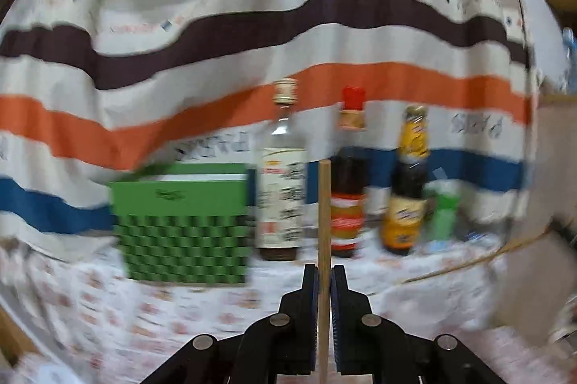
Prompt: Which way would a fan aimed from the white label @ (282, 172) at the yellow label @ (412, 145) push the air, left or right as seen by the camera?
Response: Right.

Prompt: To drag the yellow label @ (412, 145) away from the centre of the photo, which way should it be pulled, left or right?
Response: Right.

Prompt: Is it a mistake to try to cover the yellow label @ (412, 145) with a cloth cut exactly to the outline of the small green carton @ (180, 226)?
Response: No.

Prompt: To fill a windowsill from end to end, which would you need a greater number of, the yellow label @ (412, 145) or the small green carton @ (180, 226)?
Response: The yellow label.

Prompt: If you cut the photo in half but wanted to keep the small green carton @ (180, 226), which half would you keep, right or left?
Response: Left.

